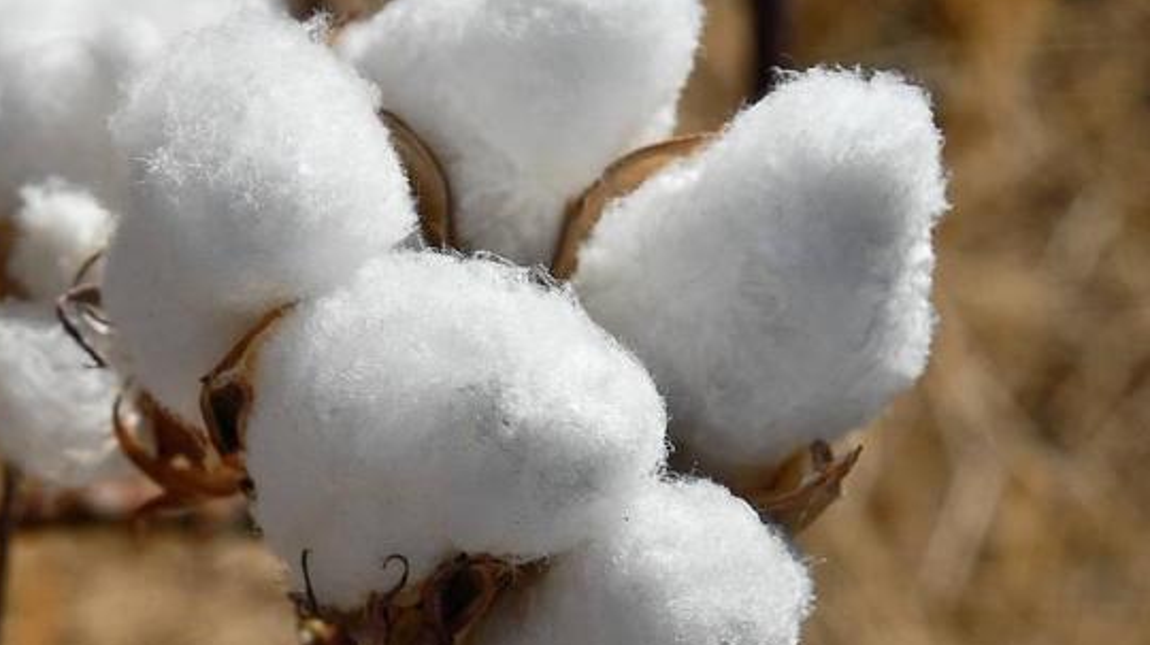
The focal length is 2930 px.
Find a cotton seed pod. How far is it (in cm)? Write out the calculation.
Location: (441, 422)
Edges: (245, 456), (650, 388)
Span in the image = √((650 - 245)² + (456 - 388)²) = 411 px
Real span ≈ 3.8 cm
Depth = focal length × real span / span in the image = 2930 × 3.8 / 411 = 27.1 cm
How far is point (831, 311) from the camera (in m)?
0.288
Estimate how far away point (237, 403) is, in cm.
28.8
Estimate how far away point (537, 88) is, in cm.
30.3
